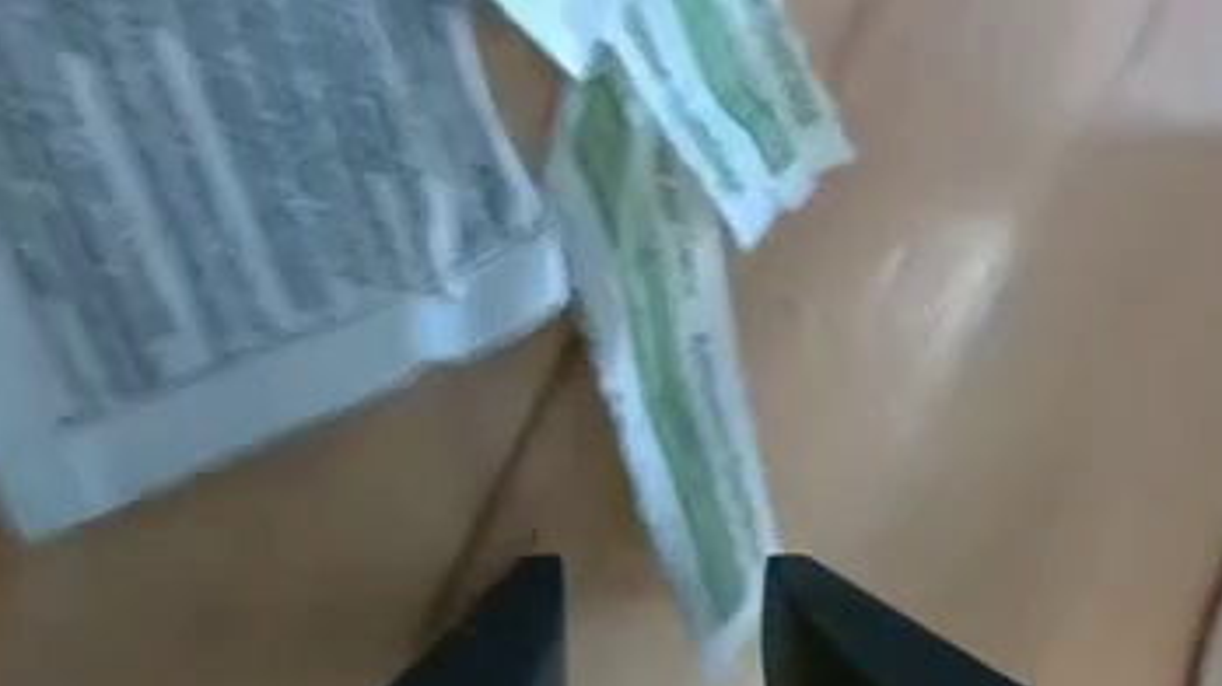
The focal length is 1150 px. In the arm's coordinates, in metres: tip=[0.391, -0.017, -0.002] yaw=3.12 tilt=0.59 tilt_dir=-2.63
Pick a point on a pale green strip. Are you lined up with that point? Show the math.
Pale green strip: pixel (663, 449)
Going straight down, the gripper lands at: (644, 598)
Gap right in the picture ~ 0.001 m
Gap up in the picture ~ 0.016 m
Picture right, in the arm's axes = (cos(yaw), sin(yaw)) = (cos(3.12), sin(3.12)) = (-1.000, 0.022)
Picture up, in the arm's axes = (-sin(yaw), cos(yaw)) = (-0.022, -1.000)
Move = gap right * picture right + gap up * picture up = 0.001 * (-1.000, 0.022) + 0.016 * (-0.022, -1.000) = (-0.001, -0.016) m
Goal = tip + move = (0.391, -0.017) + (-0.001, -0.016) = (0.390, -0.033) m
Length of the move = sqrt((-0.001)**2 + (-0.016)**2) = 0.016 m
Lined up (within 0.02 m)? 0.016 < 0.02, so yes
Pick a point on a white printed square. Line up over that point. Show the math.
White printed square: pixel (187, 134)
Going straight down, the gripper lands at: (644, 598)
Gap right in the picture ~ -0.045 m
Gap up in the picture ~ 0.042 m
Picture right, in the arm's axes = (cos(yaw), sin(yaw)) = (cos(3.12), sin(3.12)) = (-1.000, 0.022)
Picture up, in the arm's axes = (-sin(yaw), cos(yaw)) = (-0.022, -1.000)
Move = gap right * picture right + gap up * picture up = -0.045 * (-1.000, 0.022) + 0.042 * (-0.022, -1.000) = (0.044, -0.043) m
Goal = tip + move = (0.391, -0.017) + (0.044, -0.043) = (0.435, -0.060) m
Length of the move = sqrt(0.044**2 + (-0.043)**2) = 0.062 m
Lined up already (within 0.02 m)? 0.062 >= 0.02, so no
